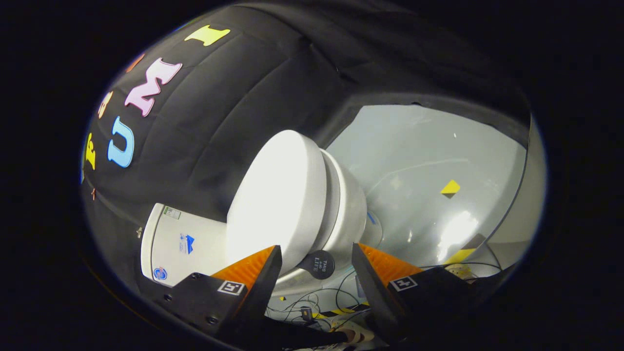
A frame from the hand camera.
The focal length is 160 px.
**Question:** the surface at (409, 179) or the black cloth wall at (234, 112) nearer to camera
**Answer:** The surface at (409, 179)

